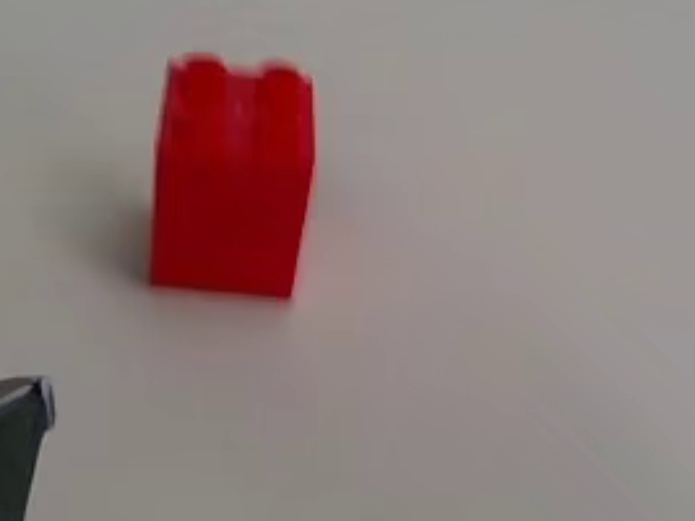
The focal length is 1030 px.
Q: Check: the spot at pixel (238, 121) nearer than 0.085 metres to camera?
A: no
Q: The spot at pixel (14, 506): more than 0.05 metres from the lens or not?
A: yes
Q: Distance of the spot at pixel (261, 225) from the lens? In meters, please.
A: Close to 0.212 metres.
